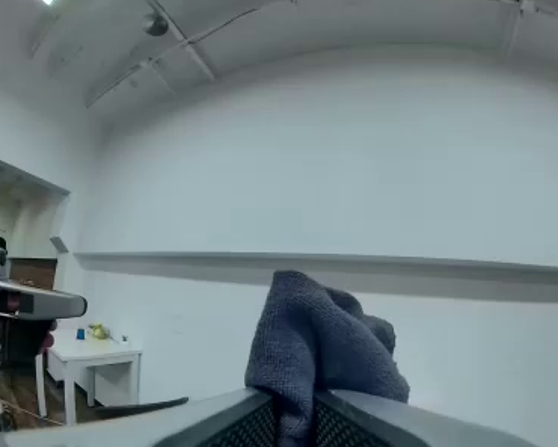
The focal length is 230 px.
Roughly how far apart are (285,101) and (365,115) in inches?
21.40

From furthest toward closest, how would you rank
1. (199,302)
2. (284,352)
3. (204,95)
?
1. (204,95)
2. (199,302)
3. (284,352)

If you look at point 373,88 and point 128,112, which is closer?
point 373,88

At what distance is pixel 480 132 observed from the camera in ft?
3.172

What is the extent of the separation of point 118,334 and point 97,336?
0.587ft

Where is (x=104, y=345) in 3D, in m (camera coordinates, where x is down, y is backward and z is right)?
(0.840, -1.343, -1.353)

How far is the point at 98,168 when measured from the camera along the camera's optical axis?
2.352 m

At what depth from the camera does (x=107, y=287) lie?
181.7 centimetres

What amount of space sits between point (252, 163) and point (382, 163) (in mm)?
731

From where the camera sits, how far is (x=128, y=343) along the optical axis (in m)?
1.490

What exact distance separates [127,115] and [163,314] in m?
2.406

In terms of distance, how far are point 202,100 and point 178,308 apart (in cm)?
169.2

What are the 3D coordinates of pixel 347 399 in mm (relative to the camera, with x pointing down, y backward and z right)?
(71, -73, 28)

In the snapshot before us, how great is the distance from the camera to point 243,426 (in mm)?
60

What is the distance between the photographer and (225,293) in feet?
4.343

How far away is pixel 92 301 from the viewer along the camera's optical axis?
1.867 meters

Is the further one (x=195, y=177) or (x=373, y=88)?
(x=195, y=177)

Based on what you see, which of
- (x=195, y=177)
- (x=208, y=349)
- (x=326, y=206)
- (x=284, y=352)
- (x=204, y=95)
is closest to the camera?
(x=284, y=352)

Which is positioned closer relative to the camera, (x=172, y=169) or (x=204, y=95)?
(x=172, y=169)

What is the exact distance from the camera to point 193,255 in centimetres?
144.3

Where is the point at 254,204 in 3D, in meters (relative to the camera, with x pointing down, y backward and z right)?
(-0.105, -1.276, -0.137)

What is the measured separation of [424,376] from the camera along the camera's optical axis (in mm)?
777

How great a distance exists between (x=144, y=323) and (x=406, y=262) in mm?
1814
